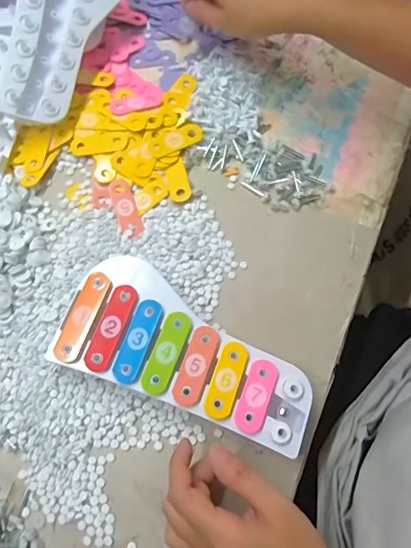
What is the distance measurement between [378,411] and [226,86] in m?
0.39

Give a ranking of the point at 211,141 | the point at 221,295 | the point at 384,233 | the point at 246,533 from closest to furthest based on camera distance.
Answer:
the point at 246,533 < the point at 221,295 < the point at 211,141 < the point at 384,233

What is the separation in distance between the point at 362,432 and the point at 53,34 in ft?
1.76

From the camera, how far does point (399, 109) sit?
50.1cm

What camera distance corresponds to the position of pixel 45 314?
0.40 meters

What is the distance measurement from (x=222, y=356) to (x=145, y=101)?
0.983 feet

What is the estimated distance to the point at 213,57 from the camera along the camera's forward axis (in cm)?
51.6

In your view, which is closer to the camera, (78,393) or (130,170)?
(78,393)

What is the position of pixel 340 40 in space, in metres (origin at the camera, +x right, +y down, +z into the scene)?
(0.128, -0.223, 0.410)

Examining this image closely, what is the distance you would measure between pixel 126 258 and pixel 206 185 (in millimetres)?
128

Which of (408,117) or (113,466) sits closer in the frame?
(113,466)

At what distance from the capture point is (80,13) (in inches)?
18.11

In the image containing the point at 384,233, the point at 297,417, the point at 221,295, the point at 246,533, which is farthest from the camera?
the point at 384,233

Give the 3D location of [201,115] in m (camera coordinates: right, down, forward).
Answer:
(-0.006, -0.180, 0.476)

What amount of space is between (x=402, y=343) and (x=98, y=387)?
0.35 m

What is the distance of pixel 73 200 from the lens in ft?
1.48

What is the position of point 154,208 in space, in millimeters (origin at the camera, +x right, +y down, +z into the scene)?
(-55, -70, 449)

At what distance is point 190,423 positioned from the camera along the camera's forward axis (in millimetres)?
378

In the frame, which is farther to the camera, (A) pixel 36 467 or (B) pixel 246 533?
(A) pixel 36 467

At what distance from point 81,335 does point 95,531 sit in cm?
16.3

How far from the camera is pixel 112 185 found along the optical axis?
0.45 metres

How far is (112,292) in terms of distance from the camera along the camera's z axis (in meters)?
0.38

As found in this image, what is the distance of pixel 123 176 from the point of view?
454 mm
